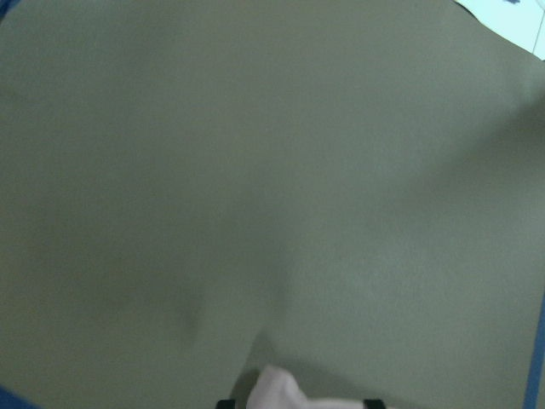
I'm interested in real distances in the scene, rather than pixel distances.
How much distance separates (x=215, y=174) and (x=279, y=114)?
0.06 metres

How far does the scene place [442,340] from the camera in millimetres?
251

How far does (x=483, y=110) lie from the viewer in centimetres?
32.1

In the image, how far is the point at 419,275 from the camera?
0.26 m

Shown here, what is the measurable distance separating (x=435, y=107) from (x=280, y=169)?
143mm

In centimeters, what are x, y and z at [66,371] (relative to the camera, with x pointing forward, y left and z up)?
(18.6, 9.7, -7.7)

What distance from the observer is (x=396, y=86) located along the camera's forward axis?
301mm

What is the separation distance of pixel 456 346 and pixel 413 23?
0.25 meters

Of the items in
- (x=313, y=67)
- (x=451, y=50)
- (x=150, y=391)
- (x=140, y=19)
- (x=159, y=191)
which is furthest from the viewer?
(x=451, y=50)

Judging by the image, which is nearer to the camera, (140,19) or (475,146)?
(140,19)

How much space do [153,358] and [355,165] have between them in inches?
6.74

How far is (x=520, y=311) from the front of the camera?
276 millimetres

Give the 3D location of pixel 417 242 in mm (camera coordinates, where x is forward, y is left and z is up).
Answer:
(267, -97, -24)

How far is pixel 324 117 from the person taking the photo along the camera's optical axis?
0.27m

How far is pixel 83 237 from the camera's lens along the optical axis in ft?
0.67

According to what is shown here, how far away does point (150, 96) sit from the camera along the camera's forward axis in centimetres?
23.9

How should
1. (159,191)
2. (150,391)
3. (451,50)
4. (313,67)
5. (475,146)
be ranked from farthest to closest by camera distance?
1. (451,50)
2. (475,146)
3. (313,67)
4. (159,191)
5. (150,391)

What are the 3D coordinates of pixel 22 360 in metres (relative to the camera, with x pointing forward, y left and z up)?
(0.181, 0.115, -0.071)

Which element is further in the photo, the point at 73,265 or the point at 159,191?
the point at 159,191

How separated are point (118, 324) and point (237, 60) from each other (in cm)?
17.8

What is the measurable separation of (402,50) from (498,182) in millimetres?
127

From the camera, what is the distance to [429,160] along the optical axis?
0.29 metres

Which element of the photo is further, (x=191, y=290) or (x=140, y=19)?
(x=140, y=19)
